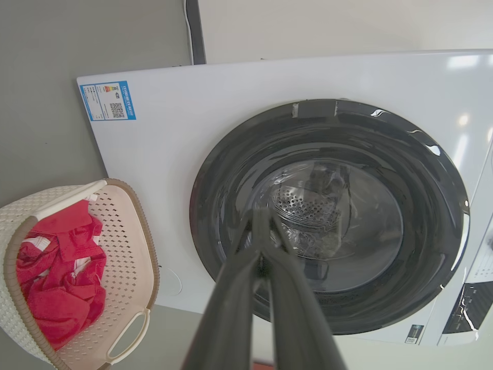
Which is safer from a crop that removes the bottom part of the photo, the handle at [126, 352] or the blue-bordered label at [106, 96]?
the blue-bordered label
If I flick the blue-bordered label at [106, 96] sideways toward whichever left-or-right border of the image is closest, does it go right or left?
left
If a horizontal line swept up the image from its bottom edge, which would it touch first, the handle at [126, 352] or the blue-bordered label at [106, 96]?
the handle
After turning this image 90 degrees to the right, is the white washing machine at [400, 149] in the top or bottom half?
bottom
